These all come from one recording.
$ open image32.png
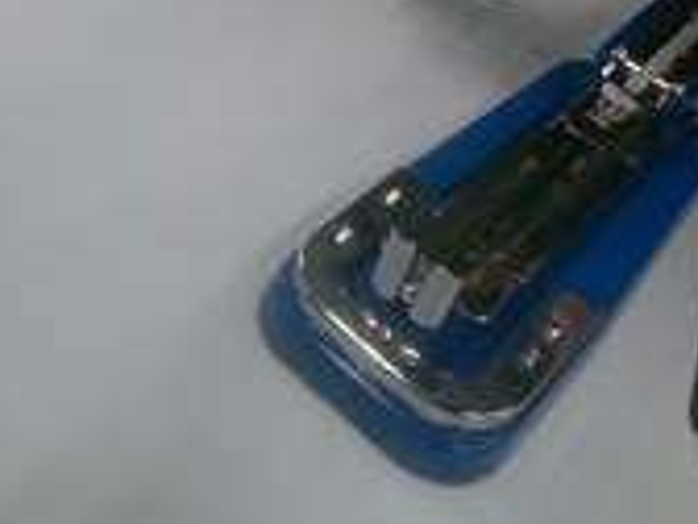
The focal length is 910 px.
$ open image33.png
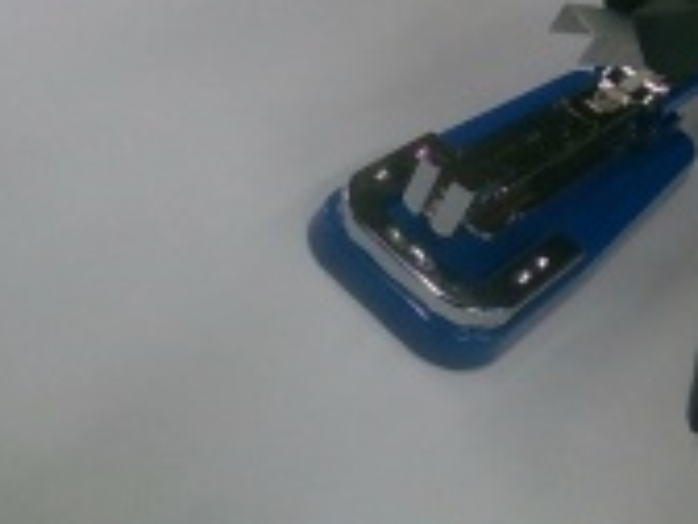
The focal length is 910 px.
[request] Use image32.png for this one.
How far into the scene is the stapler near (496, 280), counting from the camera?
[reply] About 7.0 inches.
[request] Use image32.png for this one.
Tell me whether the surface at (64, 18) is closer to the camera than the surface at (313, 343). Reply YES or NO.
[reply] NO.
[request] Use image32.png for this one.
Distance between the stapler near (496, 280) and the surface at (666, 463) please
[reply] Around 2.2 inches.
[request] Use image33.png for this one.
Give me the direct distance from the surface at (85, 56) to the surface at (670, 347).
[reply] Best guess: 7.2 inches.
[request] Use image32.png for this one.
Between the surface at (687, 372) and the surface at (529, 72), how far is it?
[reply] About 4.0 inches.
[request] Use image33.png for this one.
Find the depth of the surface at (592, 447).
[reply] Around 8.8 inches.
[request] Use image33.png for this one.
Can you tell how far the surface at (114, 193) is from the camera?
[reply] It's roughly 9.1 inches from the lens.
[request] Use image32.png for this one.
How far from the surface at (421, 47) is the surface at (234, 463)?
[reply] Approximately 5.7 inches.
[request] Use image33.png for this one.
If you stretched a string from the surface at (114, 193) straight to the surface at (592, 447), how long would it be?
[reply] The distance is about 5.2 inches.
